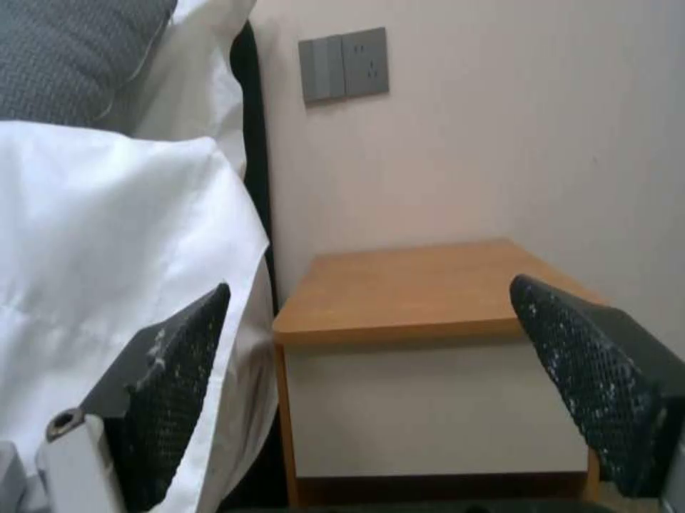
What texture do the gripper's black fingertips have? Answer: A fine, mesh-like bumpy texture
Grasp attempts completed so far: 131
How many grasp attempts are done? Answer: 131 grasp attempts have been completed so far.
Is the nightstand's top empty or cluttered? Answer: Empty
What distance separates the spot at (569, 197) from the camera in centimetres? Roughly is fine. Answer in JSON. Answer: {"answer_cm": 69}
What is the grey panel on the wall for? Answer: Switching and plugging in electrical devices
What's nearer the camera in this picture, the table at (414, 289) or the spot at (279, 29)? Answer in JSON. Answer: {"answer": "table at (414, 289)"}
